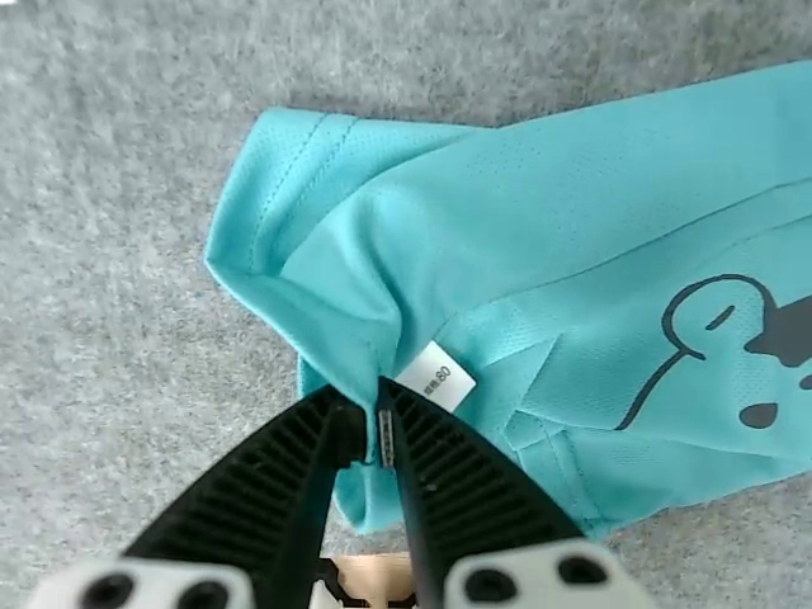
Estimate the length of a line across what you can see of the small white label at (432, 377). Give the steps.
Physical size ≈ 1.8 cm
Endpoints: (413, 359), (459, 403)
Size in the image = sqrt((459 - 413)^2 + (403 - 359)^2) = 64 px
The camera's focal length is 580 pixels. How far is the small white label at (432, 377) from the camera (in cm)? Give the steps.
Distance from the camera = focal length * physical size / size in the image = 580 * 1.8 / 64 = 16.3 cm
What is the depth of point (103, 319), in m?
0.172
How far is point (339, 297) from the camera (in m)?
0.147
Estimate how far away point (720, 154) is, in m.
0.140
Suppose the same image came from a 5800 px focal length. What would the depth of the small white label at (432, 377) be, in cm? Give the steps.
Distance from the camera = focal length * physical size / size in the image = 5800 * 1.8 / 64 = 163.1 cm
